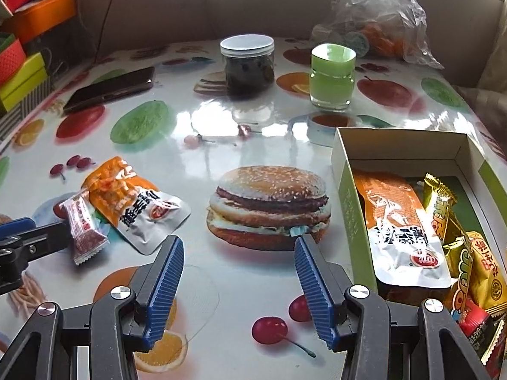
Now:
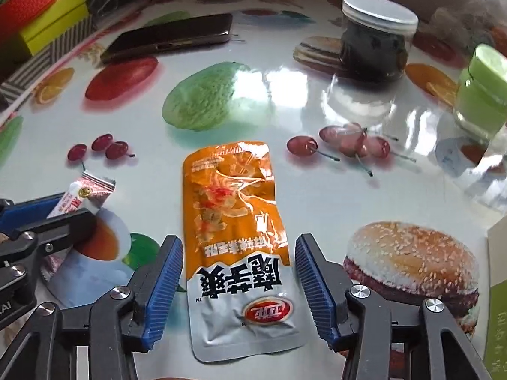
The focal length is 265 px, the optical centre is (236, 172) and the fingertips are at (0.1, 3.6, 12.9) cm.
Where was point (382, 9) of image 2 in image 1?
[248, 42]
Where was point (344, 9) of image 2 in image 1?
[221, 50]
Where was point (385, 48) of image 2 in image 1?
[252, 69]
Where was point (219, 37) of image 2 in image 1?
[145, 84]
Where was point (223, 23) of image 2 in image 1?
[148, 74]
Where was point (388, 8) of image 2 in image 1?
[254, 40]
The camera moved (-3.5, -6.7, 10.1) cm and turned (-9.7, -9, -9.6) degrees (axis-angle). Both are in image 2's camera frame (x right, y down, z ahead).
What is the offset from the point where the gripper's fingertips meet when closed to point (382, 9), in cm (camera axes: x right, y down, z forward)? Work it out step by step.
In image 1: (248, 42)
Lens distortion: too large to triangulate
Depth ~ 16.9 cm
Right of the camera ~ 12.4 cm
Down from the camera ~ -14.0 cm
Offset = (right, down, depth) - fingertips = (12.4, -14.0, 16.9) - (0.1, 3.6, 12.9) = (12.3, -17.6, 4.0) cm
Between the fingers? no
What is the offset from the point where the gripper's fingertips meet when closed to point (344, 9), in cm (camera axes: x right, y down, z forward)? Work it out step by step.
In image 1: (221, 50)
Lens distortion: too large to triangulate
Depth ~ 18.3 cm
Right of the camera ~ 9.3 cm
Down from the camera ~ -14.1 cm
Offset = (right, down, depth) - fingertips = (9.3, -14.1, 18.3) - (0.1, 3.6, 12.9) = (9.2, -17.7, 5.4) cm
Between the fingers? no
